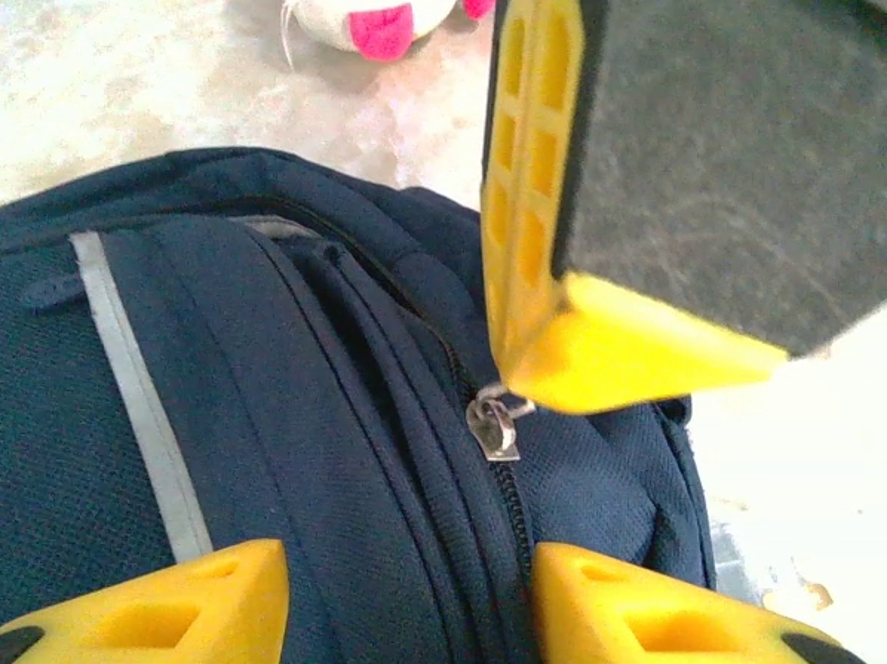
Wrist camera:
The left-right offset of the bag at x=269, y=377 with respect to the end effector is 36 mm left.
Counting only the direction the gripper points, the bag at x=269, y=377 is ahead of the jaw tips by 67 mm.
